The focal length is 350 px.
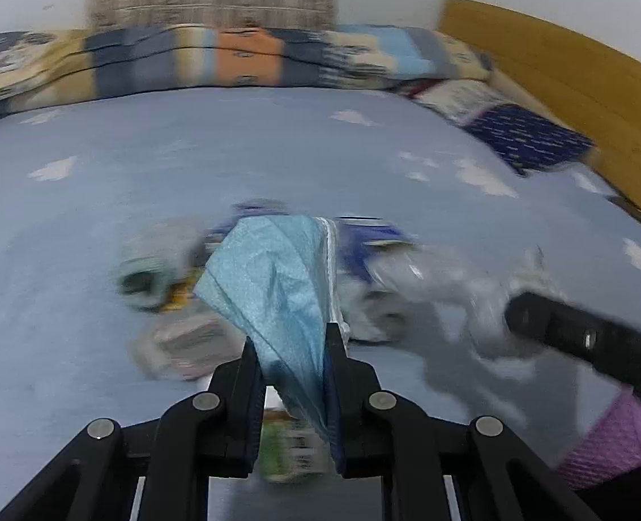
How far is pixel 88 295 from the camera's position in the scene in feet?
0.78

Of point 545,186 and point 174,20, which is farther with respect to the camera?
point 174,20

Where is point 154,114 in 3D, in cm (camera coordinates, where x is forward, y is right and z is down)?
(55.9, -30.9, -27.5)

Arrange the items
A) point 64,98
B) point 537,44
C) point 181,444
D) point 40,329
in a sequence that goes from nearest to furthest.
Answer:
point 181,444, point 40,329, point 64,98, point 537,44

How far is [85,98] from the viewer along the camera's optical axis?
594 mm

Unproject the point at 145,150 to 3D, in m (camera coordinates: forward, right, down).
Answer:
(0.439, -0.251, -0.157)

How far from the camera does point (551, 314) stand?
0.11 meters

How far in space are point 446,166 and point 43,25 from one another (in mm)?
1218

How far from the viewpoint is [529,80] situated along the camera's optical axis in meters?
0.91

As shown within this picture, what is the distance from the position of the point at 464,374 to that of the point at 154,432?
24.7 centimetres

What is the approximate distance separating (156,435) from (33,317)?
24.0 centimetres

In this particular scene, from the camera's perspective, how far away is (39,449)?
13.8cm

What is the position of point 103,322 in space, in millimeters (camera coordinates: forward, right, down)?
(223, -162, 49)

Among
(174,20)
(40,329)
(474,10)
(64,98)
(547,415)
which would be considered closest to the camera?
(40,329)

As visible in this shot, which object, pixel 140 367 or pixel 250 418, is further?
pixel 140 367

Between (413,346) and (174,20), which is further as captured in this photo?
(174,20)

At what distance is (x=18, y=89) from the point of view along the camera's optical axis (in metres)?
0.48

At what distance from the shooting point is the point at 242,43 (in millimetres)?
695

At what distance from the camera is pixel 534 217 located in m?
0.49

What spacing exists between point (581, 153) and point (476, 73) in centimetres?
41.1

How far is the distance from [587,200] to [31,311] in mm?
930

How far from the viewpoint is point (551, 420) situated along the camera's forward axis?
22.8 cm

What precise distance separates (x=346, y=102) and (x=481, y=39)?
30.03 inches
